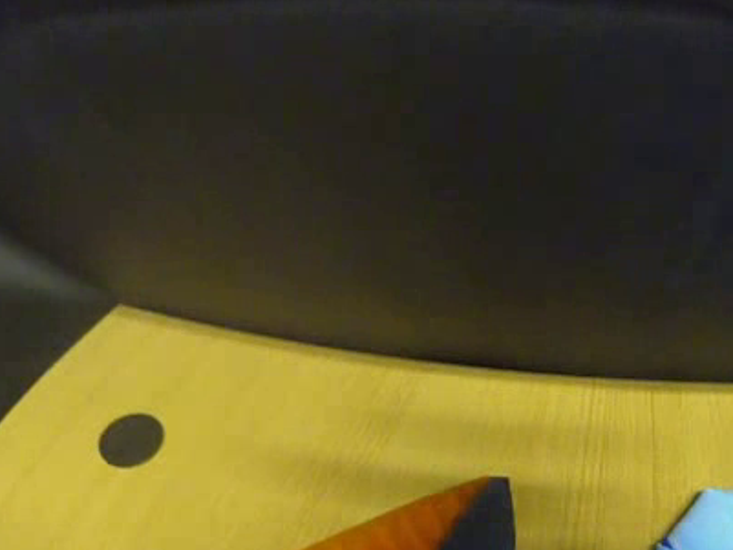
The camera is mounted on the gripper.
> From where this photo was taken, how far away is the wooden table at (x=317, y=435) (m)? Format: JSON
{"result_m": 0.33}
> Work out how far the point at (x=479, y=2) is from the wooden table at (x=317, y=435). I need it in m. Format: JSON
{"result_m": 0.27}
> How far into the scene is the point at (x=276, y=234), counting from the camera (m)? Format: JSON
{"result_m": 0.29}
> I'm wondering how far the point at (x=276, y=234) is from the point at (x=525, y=117). I need it in m. Format: JSON
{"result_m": 0.15}
> What's the distance from my viewpoint to the point at (x=375, y=446) (m)? Format: JSON
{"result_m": 0.32}
> Which one is closer to the lens, the point at (x=525, y=117) or the point at (x=479, y=2), in this image? Format: JSON
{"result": "point at (x=479, y=2)"}
> The point at (x=326, y=172) — depth (m)? Format: JSON
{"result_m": 0.25}
